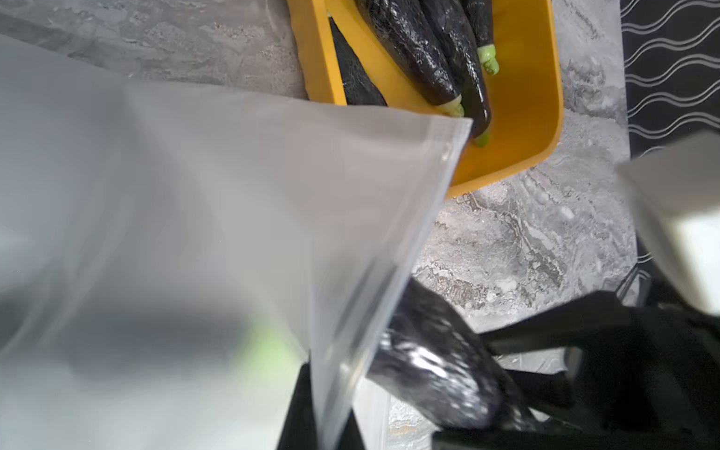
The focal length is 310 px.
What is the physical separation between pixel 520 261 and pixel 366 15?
0.318 m

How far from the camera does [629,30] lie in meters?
0.583

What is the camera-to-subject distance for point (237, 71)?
0.211m

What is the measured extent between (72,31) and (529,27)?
14.38 inches

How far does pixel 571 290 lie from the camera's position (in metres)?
0.481

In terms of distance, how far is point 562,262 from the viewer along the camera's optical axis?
1.526 ft

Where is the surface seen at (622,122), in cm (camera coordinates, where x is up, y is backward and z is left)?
(16.0, -56.3, -42.7)

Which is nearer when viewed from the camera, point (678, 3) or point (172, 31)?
point (172, 31)

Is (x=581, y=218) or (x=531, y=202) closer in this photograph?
(x=531, y=202)

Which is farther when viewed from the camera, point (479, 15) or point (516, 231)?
point (516, 231)

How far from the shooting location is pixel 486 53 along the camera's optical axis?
316mm

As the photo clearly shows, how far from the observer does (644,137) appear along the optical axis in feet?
1.951

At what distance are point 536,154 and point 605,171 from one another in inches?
12.36

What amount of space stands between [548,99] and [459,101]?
3.42 inches

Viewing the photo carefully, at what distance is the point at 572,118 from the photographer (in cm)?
47.3

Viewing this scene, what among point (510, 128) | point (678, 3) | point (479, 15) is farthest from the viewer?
point (678, 3)

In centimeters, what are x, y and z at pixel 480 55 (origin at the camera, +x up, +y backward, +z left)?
(15.7, -31.6, -11.6)

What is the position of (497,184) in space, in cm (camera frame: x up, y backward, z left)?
(4.5, -38.3, -15.6)

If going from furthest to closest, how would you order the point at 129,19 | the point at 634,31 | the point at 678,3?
the point at 634,31
the point at 678,3
the point at 129,19

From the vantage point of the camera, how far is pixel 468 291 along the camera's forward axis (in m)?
0.362

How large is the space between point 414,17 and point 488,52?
10.4 centimetres

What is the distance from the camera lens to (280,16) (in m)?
0.227

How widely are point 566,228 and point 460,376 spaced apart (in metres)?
0.435
